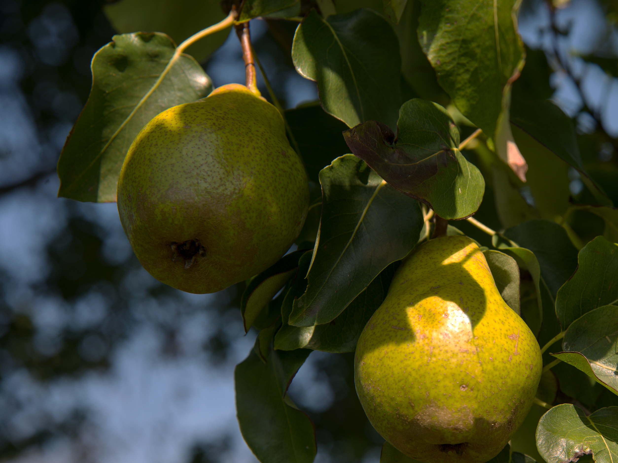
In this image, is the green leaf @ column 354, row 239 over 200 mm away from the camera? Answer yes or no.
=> Yes.
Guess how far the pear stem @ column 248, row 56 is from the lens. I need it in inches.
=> 11.8 in.
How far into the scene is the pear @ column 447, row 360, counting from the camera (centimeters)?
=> 21.5 cm.
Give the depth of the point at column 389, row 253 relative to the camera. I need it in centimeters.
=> 24.5 cm.
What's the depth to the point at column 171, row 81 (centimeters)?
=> 30.8 cm.
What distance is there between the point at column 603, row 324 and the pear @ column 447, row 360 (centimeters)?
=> 7.2 cm.
